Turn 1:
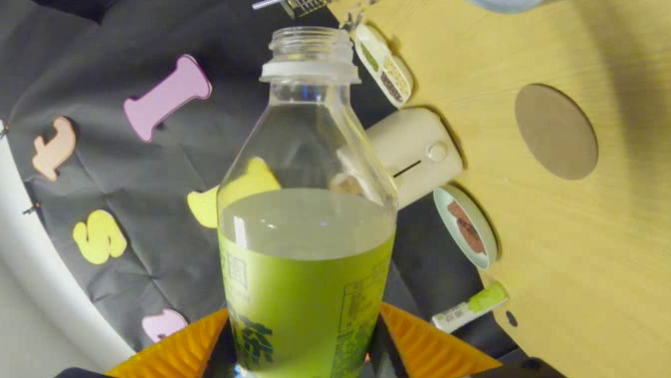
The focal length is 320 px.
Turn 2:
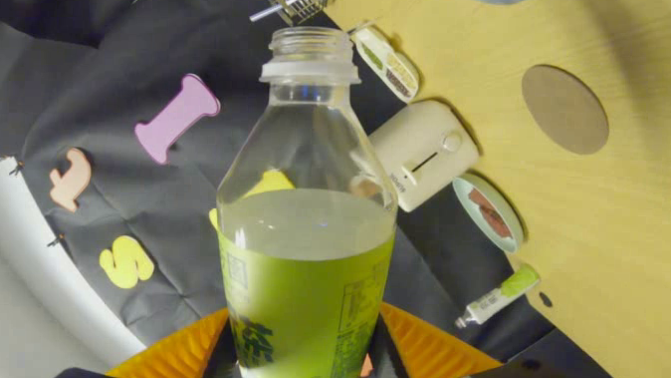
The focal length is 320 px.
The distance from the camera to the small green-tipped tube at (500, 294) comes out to fifty-eight centimetres.
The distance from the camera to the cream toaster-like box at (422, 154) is forty-eight centimetres.
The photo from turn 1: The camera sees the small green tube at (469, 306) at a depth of sixty-three centimetres.
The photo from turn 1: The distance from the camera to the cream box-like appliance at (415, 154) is forty-nine centimetres.
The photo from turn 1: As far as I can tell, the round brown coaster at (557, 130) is twenty-eight centimetres from the camera.
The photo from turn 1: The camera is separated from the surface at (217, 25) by seventy-one centimetres.
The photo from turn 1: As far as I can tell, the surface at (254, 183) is nine centimetres from the camera.
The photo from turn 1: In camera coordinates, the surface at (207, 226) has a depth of eighty-seven centimetres.
